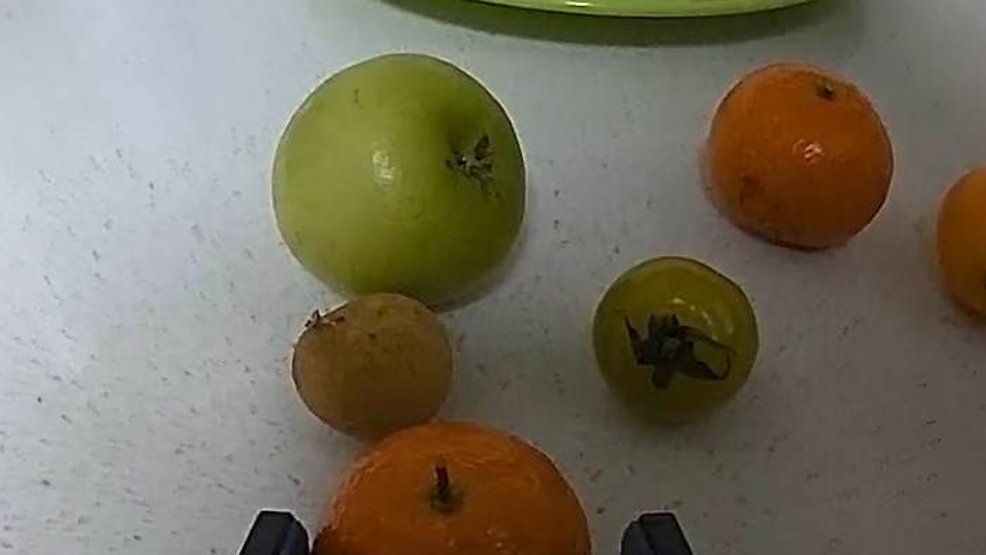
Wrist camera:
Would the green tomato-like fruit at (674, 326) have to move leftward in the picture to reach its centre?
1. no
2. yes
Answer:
2
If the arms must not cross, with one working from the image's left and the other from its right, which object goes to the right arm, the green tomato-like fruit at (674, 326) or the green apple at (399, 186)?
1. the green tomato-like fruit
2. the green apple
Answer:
1
